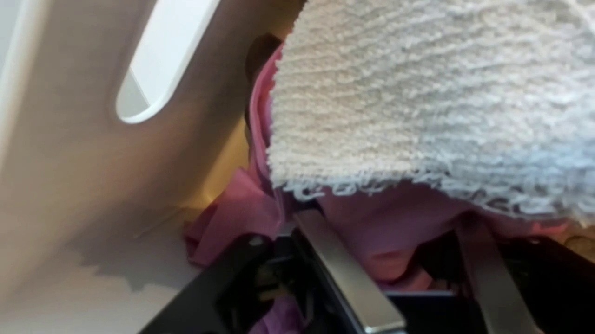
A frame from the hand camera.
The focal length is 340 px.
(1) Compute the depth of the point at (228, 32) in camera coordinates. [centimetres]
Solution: 16.1
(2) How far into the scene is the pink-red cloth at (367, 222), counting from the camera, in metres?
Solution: 0.122
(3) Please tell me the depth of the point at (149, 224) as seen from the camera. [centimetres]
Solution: 22.8
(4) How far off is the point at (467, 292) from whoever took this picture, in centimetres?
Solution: 9.7
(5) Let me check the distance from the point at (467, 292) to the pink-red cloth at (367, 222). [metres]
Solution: 0.038
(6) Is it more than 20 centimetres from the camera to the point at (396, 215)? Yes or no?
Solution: No.
